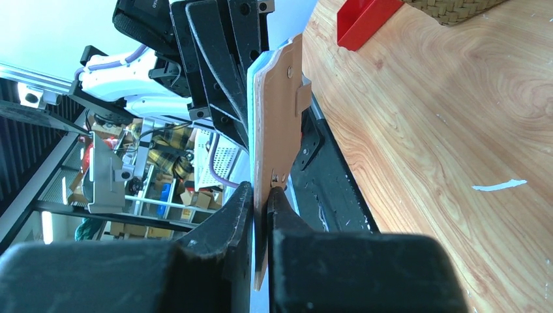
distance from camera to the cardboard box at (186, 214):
431 cm
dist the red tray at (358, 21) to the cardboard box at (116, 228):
465 cm
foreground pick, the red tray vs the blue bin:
The red tray
